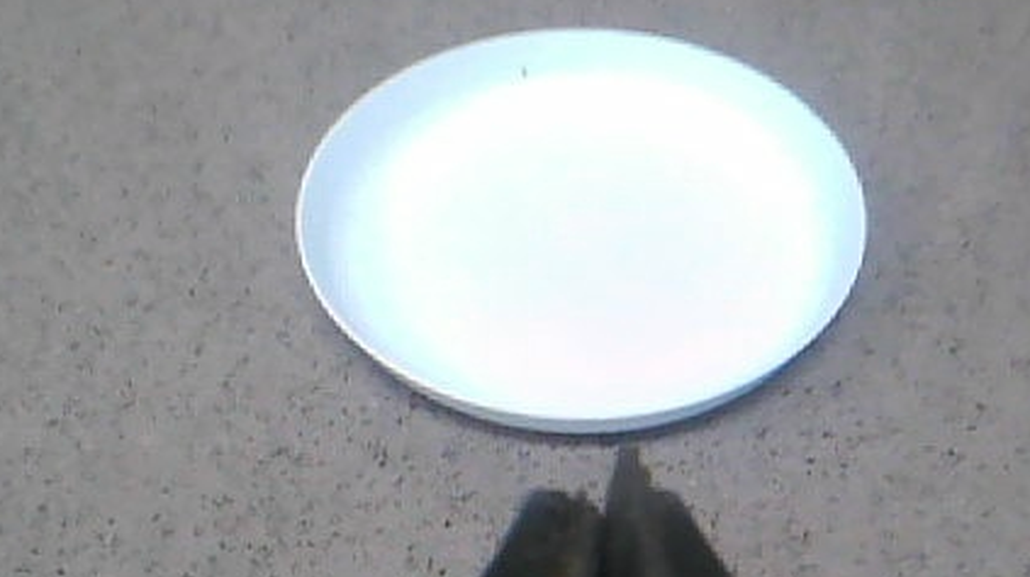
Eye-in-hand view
Prompt: Would a ruler show the plate at (583, 230) as wider than 40 cm?
Response: nope

